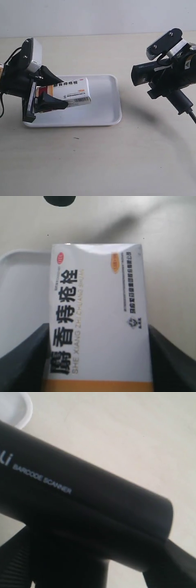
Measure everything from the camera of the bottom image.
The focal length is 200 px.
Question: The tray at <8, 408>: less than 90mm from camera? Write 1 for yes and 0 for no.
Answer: 0

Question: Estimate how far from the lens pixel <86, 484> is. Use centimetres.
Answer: roughly 9.2cm

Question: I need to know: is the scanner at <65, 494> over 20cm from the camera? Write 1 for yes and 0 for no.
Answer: 0

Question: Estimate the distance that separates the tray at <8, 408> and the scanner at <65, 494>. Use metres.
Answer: roughly 0.175m

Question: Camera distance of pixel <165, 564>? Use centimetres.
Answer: roughly 9.3cm

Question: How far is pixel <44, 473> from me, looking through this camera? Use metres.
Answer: roughly 0.088m

